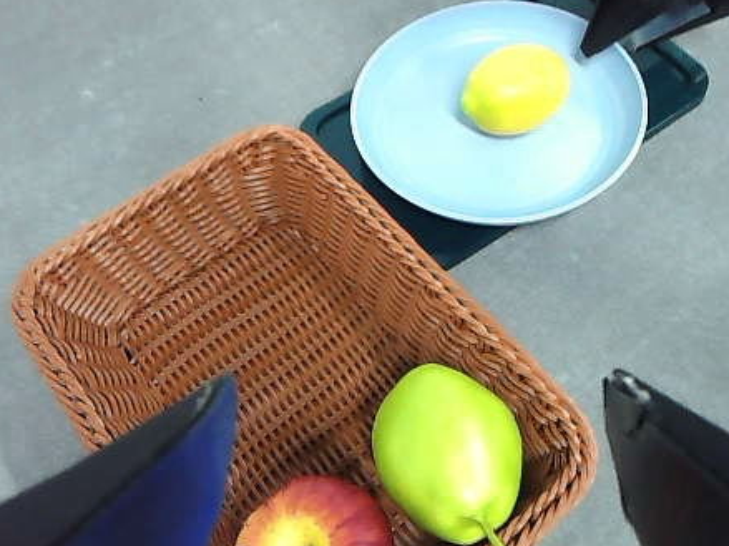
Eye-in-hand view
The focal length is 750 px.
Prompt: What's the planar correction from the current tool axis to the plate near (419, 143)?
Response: Left: 0.1 inches, then down: 1.9 inches

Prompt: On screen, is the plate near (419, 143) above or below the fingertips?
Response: Above

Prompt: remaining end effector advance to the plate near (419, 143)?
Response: Approximately 16.2 inches

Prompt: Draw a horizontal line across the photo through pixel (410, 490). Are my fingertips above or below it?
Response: Above

